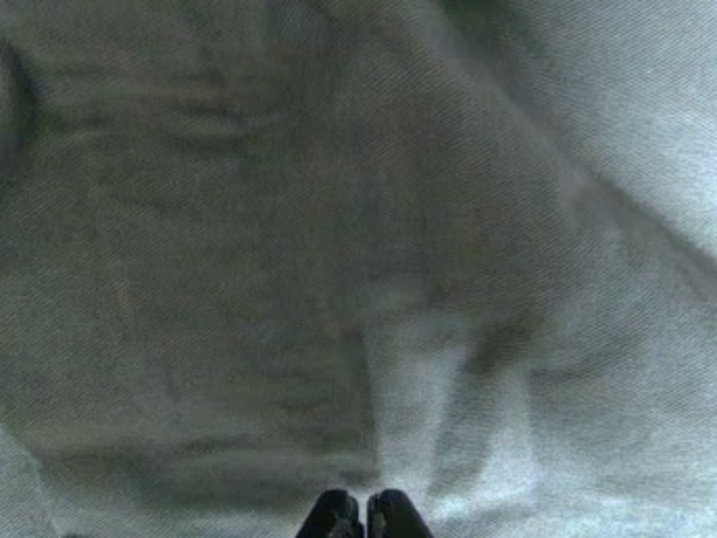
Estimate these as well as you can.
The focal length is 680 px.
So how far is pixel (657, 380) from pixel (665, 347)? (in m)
0.006 m
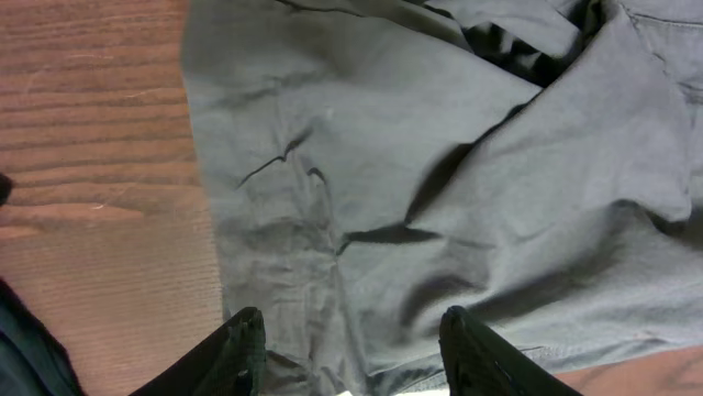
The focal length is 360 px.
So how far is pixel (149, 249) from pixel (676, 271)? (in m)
0.350 m
